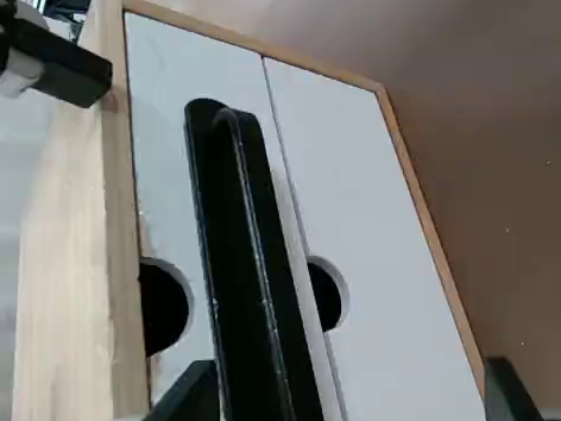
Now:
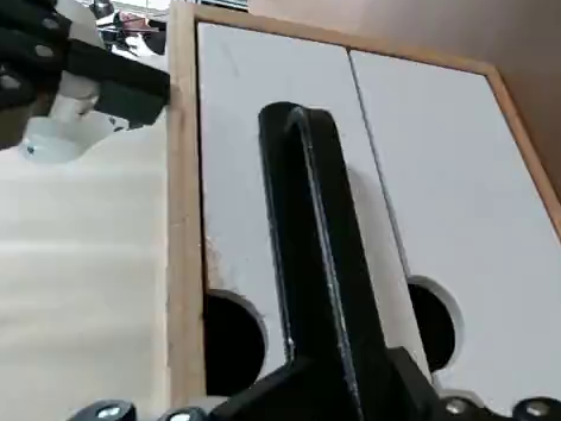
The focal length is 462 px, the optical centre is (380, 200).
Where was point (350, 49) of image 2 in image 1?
[263, 56]
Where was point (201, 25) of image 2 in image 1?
[127, 15]
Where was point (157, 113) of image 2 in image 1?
[96, 97]
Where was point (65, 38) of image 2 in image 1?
[13, 16]
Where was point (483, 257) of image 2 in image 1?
[366, 239]
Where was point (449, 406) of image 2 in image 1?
on the gripper
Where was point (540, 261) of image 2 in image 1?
[408, 245]
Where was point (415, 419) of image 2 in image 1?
on the gripper
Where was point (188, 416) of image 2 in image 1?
on the gripper
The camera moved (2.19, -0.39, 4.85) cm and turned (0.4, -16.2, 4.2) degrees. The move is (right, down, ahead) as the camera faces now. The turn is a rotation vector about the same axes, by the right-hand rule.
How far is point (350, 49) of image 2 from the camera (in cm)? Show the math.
In image 1: (263, 56)
Lens distortion: small
With the camera's turn undone = (263, 56) rotated by (-0.4, 16.2, -4.2) degrees = (386, 68)
Parallax in x = 386 - 350 = 36 px
Pixels from centre = 386 - 380 = 6 px
Depth = (focal length × move right - pixels from centre × move ahead) / parallax = (462 × 2.19 - 6 × 4.85) / 36 = (1011.78 - 29.1) / 36 = 982.68 / 36 = 27.3 cm
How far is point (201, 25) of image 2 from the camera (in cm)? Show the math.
In image 1: (127, 15)
Lens distortion: small
With the camera's turn undone = (127, 15) rotated by (-0.4, 16.2, -4.2) degrees = (267, 50)
Parallax in x = 267 - 201 = 66 px
Pixels from centre = 267 - 380 = -113 px
Depth = (focal length × move right - pixels from centre × move ahead) / parallax = (462 × 2.19 - (-113) × 4.85) / 66 = (1011.78 - (-548.05)) / 66 = 1559.83 / 66 = 23.6 cm
